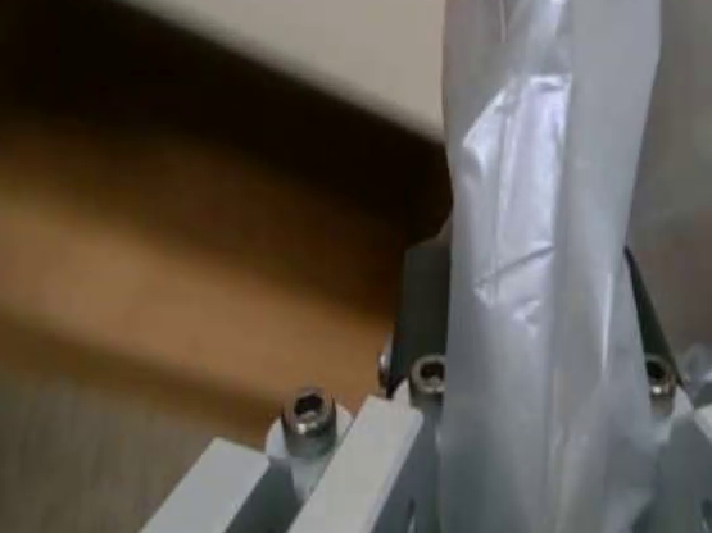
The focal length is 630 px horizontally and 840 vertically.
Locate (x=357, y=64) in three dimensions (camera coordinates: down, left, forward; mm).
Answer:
(-79, -1, 323)

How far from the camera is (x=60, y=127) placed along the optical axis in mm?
551

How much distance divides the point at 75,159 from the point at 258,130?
163 millimetres

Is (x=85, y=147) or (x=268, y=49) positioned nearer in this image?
(x=268, y=49)

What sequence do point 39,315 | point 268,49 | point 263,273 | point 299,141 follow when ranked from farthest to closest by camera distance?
point 299,141 > point 263,273 > point 39,315 > point 268,49

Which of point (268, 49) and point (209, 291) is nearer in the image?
point (268, 49)

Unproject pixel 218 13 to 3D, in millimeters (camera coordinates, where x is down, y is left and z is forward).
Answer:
(-94, 66, 316)

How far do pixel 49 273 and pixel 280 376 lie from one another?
0.17 meters

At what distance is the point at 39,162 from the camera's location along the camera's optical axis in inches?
20.64

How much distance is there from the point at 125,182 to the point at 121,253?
5.9cm

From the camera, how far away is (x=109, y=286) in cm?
48.6

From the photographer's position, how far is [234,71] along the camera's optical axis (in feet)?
2.17

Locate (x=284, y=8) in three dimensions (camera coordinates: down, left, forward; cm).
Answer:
(-9.6, 3.4, 31.1)

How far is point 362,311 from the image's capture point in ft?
1.79

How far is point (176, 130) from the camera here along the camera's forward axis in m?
0.59

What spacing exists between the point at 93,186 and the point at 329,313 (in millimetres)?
201

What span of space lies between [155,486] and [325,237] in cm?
20.5

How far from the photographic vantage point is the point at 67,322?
0.46 m

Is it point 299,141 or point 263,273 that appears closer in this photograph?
point 263,273

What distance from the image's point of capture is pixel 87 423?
49.3cm

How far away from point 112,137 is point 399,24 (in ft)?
1.12

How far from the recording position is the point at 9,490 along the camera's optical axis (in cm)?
45.8

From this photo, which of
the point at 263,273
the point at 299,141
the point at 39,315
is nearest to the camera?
the point at 39,315
